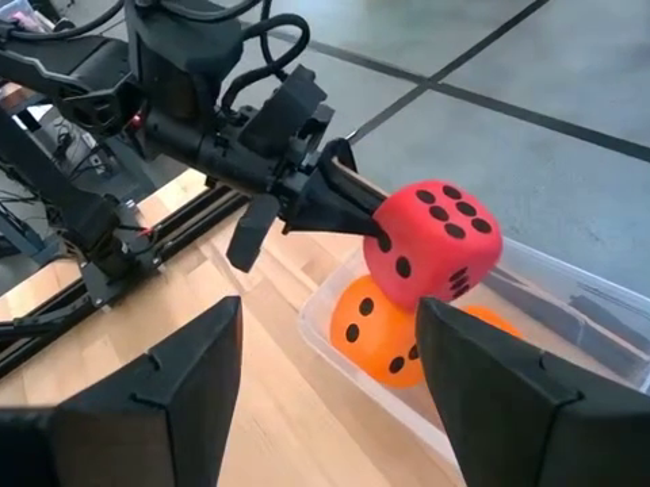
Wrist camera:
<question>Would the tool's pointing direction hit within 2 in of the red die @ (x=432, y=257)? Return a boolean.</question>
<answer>False</answer>
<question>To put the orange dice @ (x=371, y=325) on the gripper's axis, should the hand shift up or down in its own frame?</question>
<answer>Down</answer>
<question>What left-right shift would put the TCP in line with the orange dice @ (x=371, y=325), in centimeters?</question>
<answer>5.6 cm right</answer>
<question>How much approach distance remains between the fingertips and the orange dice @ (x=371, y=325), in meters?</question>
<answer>0.231 m</answer>
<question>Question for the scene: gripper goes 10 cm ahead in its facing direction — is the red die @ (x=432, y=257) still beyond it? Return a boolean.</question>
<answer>True</answer>
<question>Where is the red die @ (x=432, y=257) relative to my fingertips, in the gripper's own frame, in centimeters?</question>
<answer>9.3 cm right, 7.0 cm down and 20.5 cm forward</answer>
